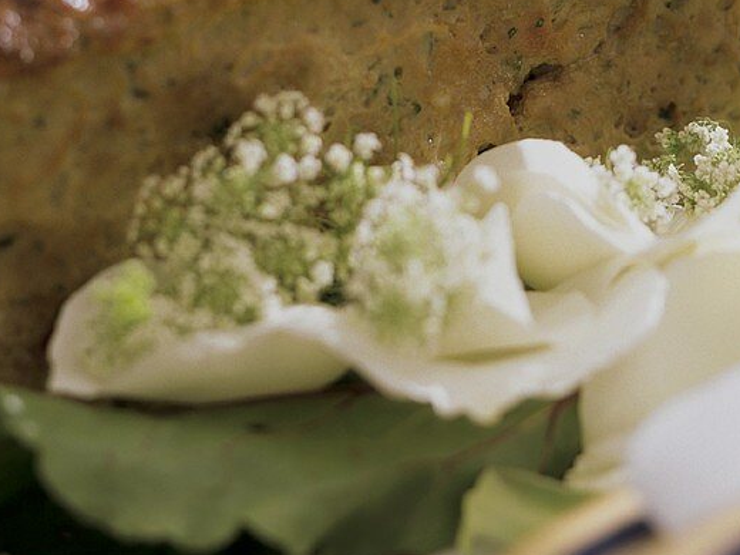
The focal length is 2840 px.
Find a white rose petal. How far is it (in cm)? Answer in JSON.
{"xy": [520, 367], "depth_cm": 43.4}
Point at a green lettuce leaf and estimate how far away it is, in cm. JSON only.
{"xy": [192, 477], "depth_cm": 42.3}
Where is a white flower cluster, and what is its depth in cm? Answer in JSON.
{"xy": [525, 261], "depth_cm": 46.4}
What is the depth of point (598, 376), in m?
0.445
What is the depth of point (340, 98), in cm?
47.6
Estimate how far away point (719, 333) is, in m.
0.452
